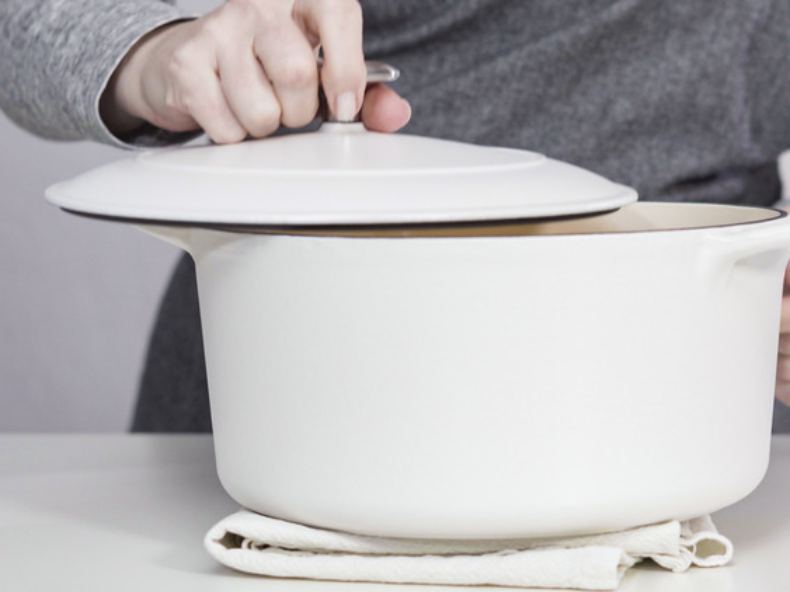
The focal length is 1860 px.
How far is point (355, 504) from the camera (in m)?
0.813
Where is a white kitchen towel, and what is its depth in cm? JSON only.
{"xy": [462, 557], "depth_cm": 83.8}
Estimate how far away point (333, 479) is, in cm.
81.5
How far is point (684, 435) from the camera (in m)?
0.820
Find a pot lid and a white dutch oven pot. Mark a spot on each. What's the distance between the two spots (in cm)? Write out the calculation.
Pot lid: pixel (336, 181), depth ≈ 80.0 cm
White dutch oven pot: pixel (469, 333), depth ≈ 78.3 cm
Gap in the image plane ≈ 8.7 cm
Depth gap = 80.0 − 78.3 = 1.7 cm
Distance = √(gap in the image plane² + depth gap²) = √(8.7² + 1.7²) = 8.9 cm
